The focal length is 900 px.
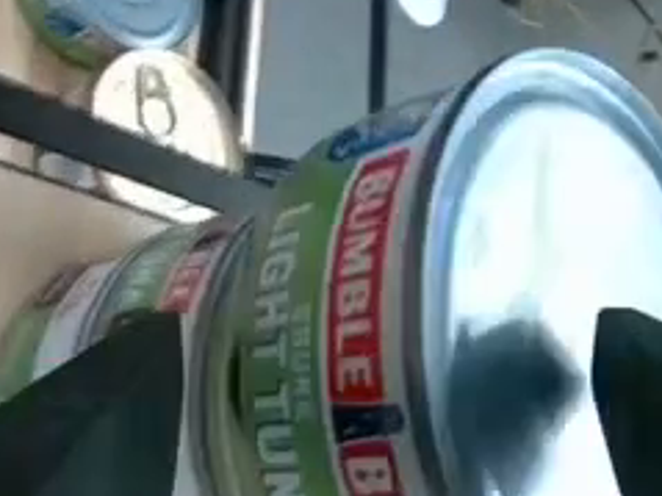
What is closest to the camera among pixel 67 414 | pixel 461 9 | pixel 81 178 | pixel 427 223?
pixel 67 414

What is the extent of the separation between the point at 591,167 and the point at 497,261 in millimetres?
29

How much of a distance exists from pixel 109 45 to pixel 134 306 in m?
0.258

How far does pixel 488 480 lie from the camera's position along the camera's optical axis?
0.105 meters

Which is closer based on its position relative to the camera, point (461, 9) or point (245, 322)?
point (245, 322)

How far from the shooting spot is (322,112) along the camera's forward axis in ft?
6.865

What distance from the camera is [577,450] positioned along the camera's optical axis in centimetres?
11.7

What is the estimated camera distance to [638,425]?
0.095 metres

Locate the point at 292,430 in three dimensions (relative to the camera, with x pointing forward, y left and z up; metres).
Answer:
(0.116, 0.005, -0.023)

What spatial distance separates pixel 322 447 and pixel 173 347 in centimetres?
2.7

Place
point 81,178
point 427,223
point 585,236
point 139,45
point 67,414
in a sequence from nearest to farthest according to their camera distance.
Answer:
1. point 67,414
2. point 427,223
3. point 585,236
4. point 81,178
5. point 139,45

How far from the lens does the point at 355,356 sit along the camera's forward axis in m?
0.109

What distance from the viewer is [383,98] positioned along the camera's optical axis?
2.315m

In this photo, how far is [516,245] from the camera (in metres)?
0.118

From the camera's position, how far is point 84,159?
17.6 cm

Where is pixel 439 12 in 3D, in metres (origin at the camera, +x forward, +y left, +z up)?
(2.591, -0.315, 0.690)

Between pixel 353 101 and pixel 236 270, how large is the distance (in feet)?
6.877

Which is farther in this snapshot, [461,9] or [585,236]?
[461,9]

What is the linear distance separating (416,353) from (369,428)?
0.011m

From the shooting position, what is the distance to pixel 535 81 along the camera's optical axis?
0.128m

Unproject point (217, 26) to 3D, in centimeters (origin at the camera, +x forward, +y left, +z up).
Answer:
(46.9, 6.0, 11.8)

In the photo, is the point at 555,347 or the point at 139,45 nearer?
the point at 555,347
